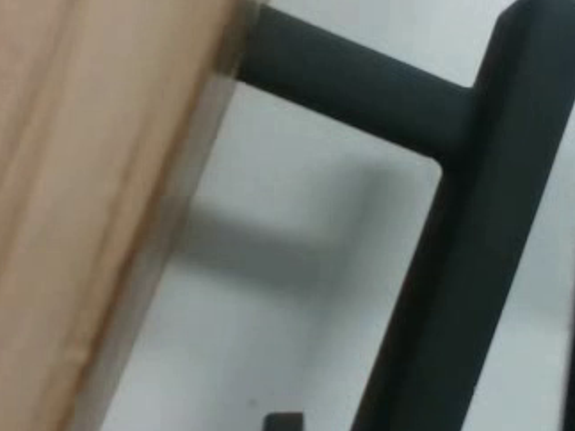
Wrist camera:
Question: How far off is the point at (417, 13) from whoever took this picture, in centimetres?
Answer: 26.1 centimetres

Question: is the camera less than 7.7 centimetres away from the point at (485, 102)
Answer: no

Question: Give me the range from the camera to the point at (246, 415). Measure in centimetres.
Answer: 24.8 centimetres

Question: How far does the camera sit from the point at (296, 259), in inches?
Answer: 9.9 inches

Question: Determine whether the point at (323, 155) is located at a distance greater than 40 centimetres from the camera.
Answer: no

